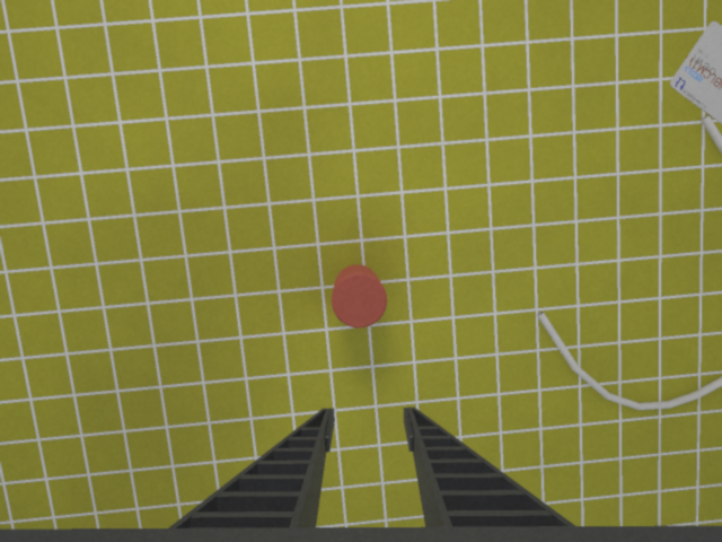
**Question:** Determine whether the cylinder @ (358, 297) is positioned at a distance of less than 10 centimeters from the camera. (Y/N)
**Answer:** N

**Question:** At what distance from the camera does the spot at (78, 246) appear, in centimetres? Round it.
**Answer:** 29 centimeters

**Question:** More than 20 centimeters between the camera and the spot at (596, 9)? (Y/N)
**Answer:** Y

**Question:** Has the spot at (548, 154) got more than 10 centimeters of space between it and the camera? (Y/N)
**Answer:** Y

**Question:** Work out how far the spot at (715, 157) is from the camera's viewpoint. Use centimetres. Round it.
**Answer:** 30 centimeters

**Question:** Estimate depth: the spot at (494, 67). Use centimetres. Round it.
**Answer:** 29 centimeters

